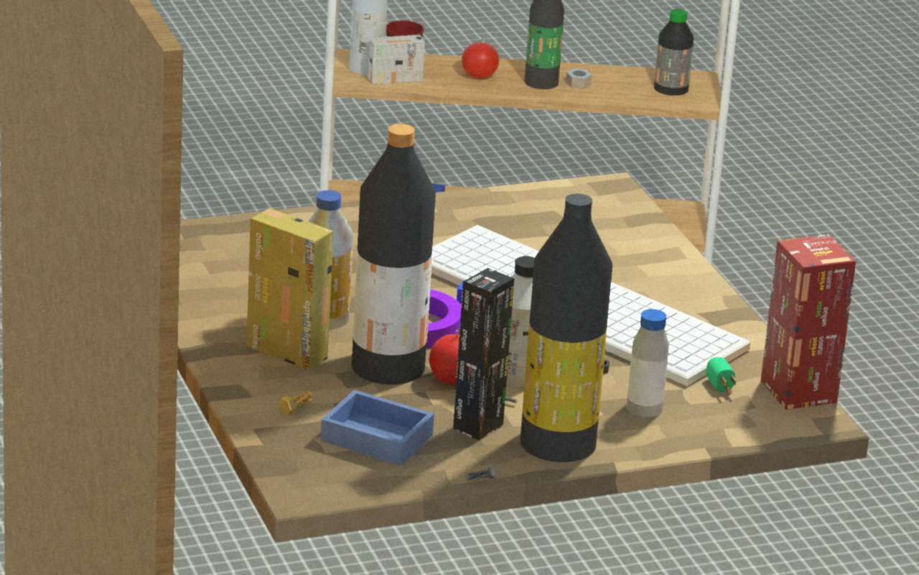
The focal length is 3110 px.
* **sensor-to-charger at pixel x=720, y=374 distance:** 3.69 m.
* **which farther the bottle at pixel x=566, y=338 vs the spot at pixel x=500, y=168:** The spot at pixel x=500, y=168.
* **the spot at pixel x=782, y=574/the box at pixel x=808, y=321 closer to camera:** The box at pixel x=808, y=321.
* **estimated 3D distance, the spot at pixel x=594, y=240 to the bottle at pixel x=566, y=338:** 0.12 m.
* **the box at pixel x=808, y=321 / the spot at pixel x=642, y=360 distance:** 0.20 m.
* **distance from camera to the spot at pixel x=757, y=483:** 5.31 m.
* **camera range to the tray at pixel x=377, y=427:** 3.58 m.
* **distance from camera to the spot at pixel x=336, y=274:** 3.75 m.
